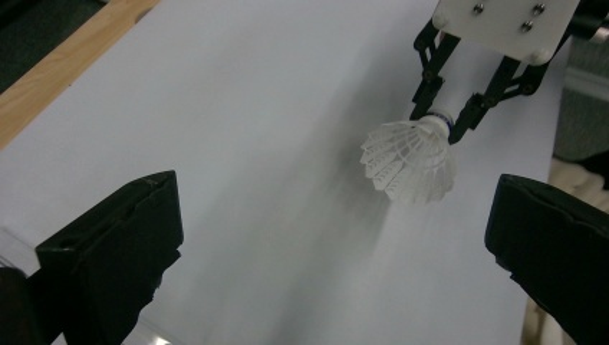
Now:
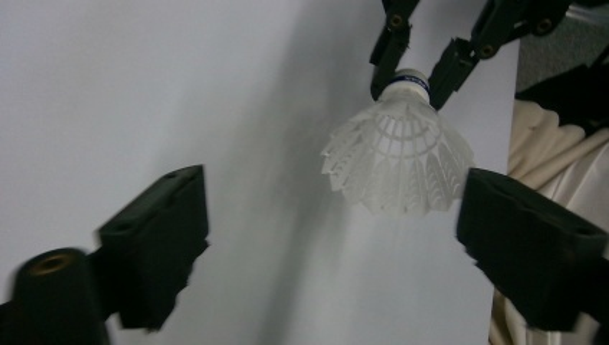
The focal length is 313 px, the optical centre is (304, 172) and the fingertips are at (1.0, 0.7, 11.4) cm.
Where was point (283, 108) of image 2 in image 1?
[342, 135]
